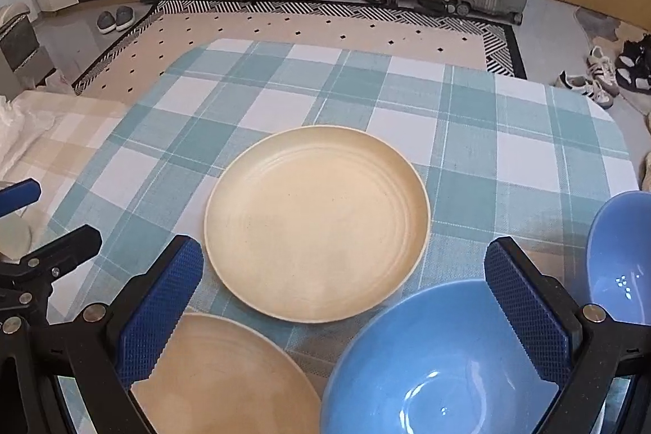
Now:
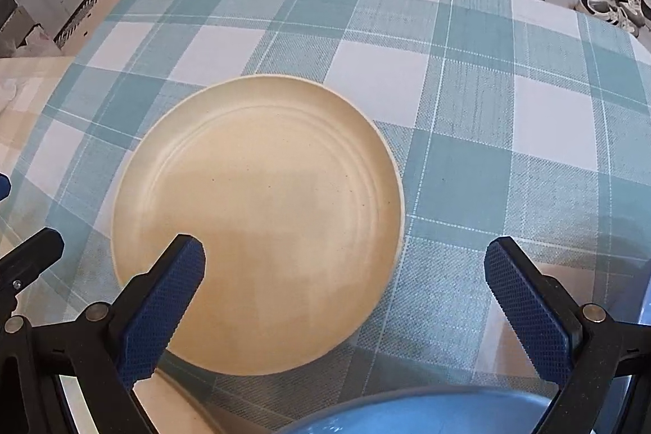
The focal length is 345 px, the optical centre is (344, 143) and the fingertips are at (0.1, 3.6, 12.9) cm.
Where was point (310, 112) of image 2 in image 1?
[359, 154]
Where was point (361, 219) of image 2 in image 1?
[397, 224]
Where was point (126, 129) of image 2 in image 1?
[203, 160]
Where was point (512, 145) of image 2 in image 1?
[497, 176]
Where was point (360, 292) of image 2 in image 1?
[397, 269]
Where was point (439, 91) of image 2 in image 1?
[445, 142]
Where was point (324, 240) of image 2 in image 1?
[367, 239]
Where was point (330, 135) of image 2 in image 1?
[376, 170]
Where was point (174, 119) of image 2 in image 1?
[255, 152]
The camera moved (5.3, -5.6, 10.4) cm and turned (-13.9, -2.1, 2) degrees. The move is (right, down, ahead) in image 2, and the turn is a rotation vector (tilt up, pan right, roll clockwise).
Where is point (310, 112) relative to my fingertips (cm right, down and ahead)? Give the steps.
In image 1: (359, 154)
Lens distortion: small
With the camera's turn undone = (359, 154) rotated by (13.9, 2.1, -2) degrees = (371, 68)
Disparity in x = 371 − 310 = 61 px
Pixels from centre = 371 − 344 = 27 px
Depth = (focal length × move right − pixels from centre × move ahead) ÷ disparity = (345 × 5.3 − 27 × 10.4) ÷ 61 = (1828.5 − 280.8) ÷ 61 = 1547.7 ÷ 61 = 25.4 cm
Right of the camera = (x − centre x) × depth ÷ focal length = (310 − 344) × 25.4 ÷ 345 = -2.5 cm
Down from the camera = (y − centre y) × depth ÷ focal length = (112 − 143) × 25.4 ÷ 345 = -2.3 cm
Offset = (right, down, depth) − fingertips = (-2.5, -2.3, 25.4) − (0.1, 3.6, 12.9) = (-2.6, -5.9, 12.5) cm
Between the fingers? no
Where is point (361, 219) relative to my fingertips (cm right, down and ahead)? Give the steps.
In image 1: (397, 224)
Lens distortion: small
With the camera's turn undone = (397, 224) rotated by (13.9, 2.1, -2) degrees = (410, 137)
Disparity in y = 137 − 219 = -82 px
Pixels from centre = 137 − 143 = -6 px
Depth = (focal length × move down − pixels from centre × move ahead) ÷ disparity = (345 × (-5.6) − (-6) × 10.4) ÷ (-82) = (-1932 − (-62.4)) ÷ (-82) = -1869.6 ÷ (-82) = 22.8 cm
Right of the camera = (x − centre x) × depth ÷ focal length = (361 − 344) × 22.8 ÷ 345 = 1.1 cm
Down from the camera = (y − centre y) × depth ÷ focal length = (219 − 143) × 22.8 ÷ 345 = 5.0 cm
Offset = (right, down, depth) − fingertips = (1.1, 5.0, 22.8) − (0.1, 3.6, 12.9) = (1.0, 1.4, 9.9) cm
Between the fingers? no
